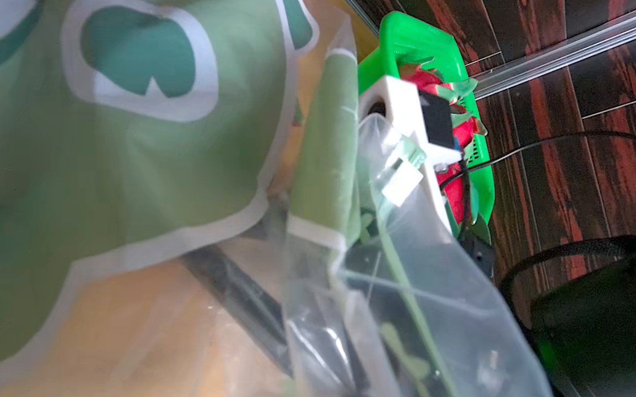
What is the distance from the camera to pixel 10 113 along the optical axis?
14.8cm

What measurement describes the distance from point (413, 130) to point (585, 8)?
25.44 inches

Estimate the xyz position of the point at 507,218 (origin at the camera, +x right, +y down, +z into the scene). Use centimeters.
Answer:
(39.3, 3.9, 66.5)

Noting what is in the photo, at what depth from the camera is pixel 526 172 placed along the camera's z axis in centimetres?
65.9

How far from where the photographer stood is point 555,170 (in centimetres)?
62.9

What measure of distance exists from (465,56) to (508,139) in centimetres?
18.5

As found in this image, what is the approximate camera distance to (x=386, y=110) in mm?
157

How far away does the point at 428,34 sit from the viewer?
16.28 inches

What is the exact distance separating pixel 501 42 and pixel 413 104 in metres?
0.618

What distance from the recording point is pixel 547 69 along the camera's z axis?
2.180 feet

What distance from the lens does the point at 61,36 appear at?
16.5 cm

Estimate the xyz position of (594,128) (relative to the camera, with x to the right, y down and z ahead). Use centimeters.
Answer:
(52.4, -12.4, 60.2)

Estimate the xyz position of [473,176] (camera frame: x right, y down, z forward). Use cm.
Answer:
(28.6, -3.7, 59.8)

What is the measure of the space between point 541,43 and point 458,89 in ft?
1.335

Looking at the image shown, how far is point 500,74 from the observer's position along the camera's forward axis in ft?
2.292

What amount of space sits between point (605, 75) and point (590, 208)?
0.239 metres

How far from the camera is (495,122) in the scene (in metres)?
0.714

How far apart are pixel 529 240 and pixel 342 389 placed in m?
0.697
